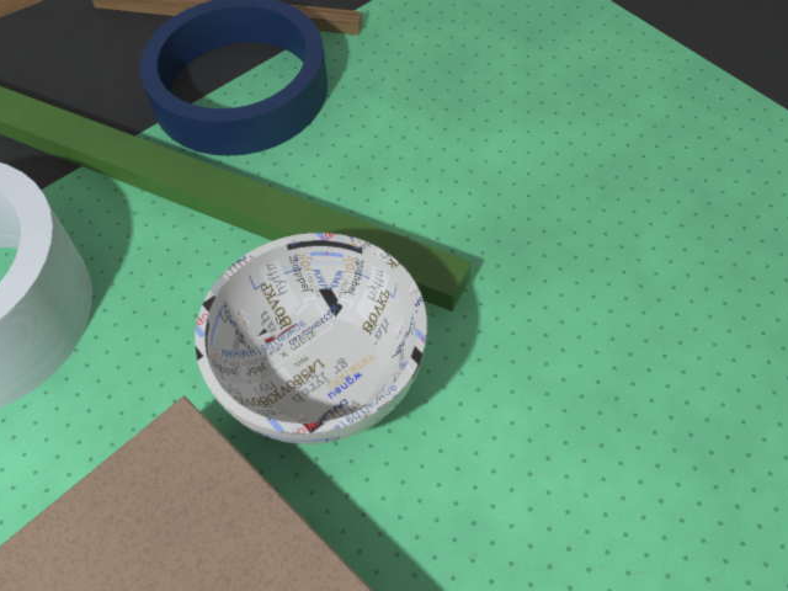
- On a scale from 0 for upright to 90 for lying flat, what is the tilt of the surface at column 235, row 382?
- 31°
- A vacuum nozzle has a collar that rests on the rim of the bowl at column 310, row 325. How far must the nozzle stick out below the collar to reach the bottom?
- 3cm
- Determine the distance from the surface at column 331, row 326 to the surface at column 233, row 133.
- 12cm
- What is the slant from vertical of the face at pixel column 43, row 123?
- 90°
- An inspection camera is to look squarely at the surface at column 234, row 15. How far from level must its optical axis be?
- 0°
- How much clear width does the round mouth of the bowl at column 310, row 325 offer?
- 8cm
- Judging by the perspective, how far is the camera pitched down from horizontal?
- 57°
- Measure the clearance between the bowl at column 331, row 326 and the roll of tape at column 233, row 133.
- 9cm
